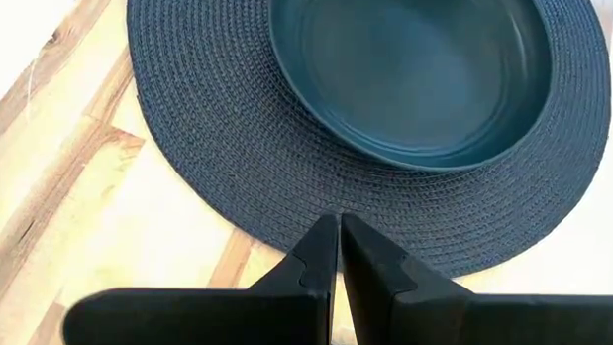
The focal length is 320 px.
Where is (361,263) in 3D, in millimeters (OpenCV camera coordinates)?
(13, 22, 76)

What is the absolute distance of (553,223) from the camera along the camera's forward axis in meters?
0.221

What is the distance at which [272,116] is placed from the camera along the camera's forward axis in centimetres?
21.3

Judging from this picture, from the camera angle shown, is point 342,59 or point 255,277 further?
point 342,59

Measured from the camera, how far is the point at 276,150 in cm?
20.8

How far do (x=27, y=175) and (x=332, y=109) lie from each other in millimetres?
186

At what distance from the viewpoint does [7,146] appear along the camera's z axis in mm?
188

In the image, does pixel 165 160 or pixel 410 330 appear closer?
pixel 410 330

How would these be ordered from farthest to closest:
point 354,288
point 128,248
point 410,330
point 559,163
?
point 559,163, point 128,248, point 354,288, point 410,330

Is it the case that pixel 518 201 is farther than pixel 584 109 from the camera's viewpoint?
No

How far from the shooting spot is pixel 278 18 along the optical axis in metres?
0.205

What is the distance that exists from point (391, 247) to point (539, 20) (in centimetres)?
25.0

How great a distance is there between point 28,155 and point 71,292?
8.5 cm

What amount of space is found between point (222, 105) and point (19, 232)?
0.438 feet

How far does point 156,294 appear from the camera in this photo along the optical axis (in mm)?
34

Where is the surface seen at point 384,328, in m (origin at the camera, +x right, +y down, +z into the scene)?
(0.015, 0.031, 0.063)

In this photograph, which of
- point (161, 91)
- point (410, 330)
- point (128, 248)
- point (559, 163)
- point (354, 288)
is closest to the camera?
point (410, 330)

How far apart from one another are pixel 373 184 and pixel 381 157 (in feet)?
0.108

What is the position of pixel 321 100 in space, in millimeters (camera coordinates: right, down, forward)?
(10, -47, 213)

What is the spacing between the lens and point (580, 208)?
0.227 meters

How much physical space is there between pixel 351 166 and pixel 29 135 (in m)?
0.197

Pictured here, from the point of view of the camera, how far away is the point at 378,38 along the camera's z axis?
237 mm

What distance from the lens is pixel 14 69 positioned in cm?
20.0
